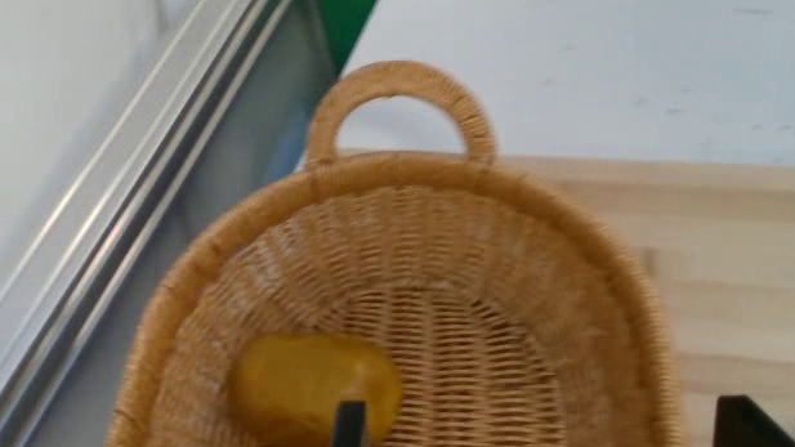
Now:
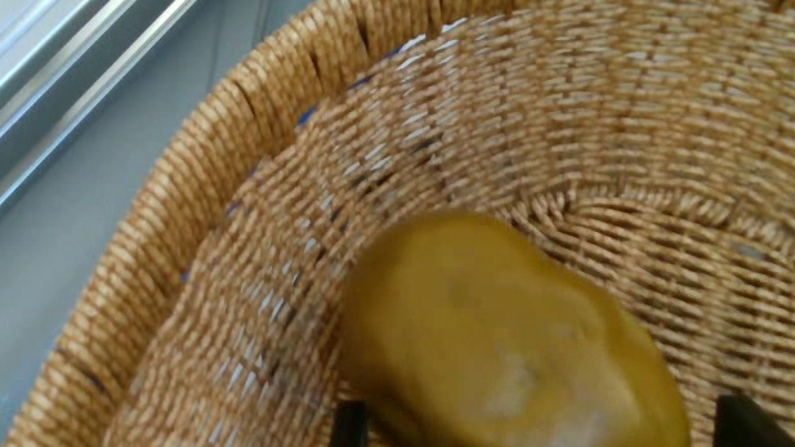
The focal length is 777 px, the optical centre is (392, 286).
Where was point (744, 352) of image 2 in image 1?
[444, 343]
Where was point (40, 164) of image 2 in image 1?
[66, 374]
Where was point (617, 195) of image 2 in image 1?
[370, 288]
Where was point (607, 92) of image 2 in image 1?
[350, 242]
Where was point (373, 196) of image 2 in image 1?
[248, 323]
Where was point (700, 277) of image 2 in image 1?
[417, 315]
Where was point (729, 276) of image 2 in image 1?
[431, 310]
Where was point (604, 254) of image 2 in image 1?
[371, 317]
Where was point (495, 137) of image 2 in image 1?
[303, 277]
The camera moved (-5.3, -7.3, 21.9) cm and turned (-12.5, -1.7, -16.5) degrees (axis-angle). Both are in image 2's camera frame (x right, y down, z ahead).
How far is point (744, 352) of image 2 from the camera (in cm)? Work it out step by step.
Match in image 1: (444, 343)
Lens distortion: small
Corrected for the turn = (444, 343) rotated by (12.5, 1.7, 16.5) degrees = (473, 191)
Parallax in x = 473 - 744 = -271 px
Pixels from centre = 473 - 392 = 81 px
Depth = (focal length * move right - pixels from centre * move ahead) / parallax = (777 * (-5.3) - 81 * 21.9) / (-271) = (-4118.1 - 1773.9) / (-271) = -5892 / (-271) = 21.7 cm
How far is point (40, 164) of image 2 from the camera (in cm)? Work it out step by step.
Match in image 1: (66, 374)
Lens distortion: small
Corrected for the turn = (66, 374) rotated by (12.5, 1.7, 16.5) degrees = (102, 113)
Parallax in x = 102 - 40 = 62 px
Pixels from centre = 102 - 392 = -290 px
Depth = (focal length * move right - pixels from centre * move ahead) / parallax = (777 * (-5.3) - (-290) * 21.9) / 62 = (-4118.1 - (-6351)) / 62 = 2232.9 / 62 = 36.0 cm
